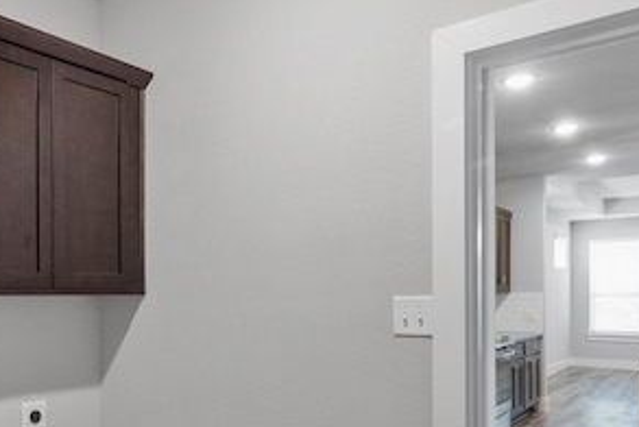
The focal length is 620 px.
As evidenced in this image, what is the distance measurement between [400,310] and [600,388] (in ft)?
26.2

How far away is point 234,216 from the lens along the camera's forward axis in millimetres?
2308

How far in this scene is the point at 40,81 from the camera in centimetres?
213

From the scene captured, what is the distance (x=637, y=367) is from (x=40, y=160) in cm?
1071

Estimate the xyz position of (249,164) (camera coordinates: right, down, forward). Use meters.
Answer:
(-0.27, -0.17, 2.28)

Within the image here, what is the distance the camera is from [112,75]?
7.95 feet

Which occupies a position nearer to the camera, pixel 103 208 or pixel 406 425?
pixel 406 425

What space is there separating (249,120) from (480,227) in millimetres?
868

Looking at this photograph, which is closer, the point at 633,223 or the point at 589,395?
the point at 589,395

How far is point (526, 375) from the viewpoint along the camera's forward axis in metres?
6.98

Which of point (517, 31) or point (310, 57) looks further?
point (310, 57)

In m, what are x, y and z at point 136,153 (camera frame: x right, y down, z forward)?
(-0.76, -0.25, 2.52)

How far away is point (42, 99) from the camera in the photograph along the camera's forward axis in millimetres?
2129

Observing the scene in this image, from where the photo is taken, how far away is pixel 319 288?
2.10 m

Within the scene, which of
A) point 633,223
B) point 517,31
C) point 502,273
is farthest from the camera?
point 633,223

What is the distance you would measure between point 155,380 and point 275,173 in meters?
0.99

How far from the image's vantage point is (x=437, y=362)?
1855 mm

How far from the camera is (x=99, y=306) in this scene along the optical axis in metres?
2.63

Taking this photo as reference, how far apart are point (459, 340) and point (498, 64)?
787 mm

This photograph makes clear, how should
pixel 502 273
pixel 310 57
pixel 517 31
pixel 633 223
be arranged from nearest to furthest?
pixel 517 31 < pixel 310 57 < pixel 502 273 < pixel 633 223

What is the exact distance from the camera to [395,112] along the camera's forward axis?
6.61ft

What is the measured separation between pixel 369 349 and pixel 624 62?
2709 mm

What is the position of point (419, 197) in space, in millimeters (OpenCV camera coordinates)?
(269, -38, 1950)
